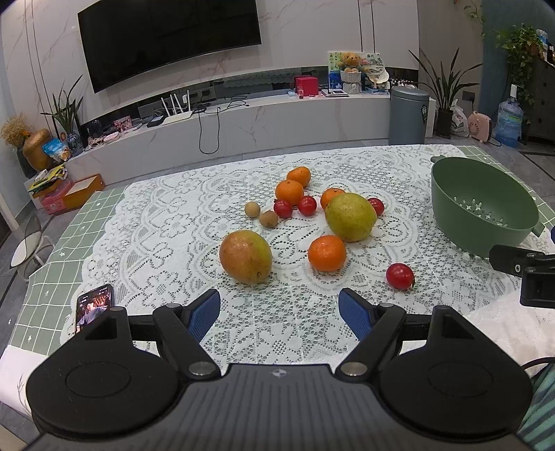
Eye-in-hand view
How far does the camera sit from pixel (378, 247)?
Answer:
~34.8cm
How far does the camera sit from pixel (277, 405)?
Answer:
~4.9cm
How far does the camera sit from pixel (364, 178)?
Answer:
~49.2cm
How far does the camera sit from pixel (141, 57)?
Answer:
~125.1cm
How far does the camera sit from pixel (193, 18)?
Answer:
~114.4cm
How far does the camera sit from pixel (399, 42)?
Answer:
~139.4cm
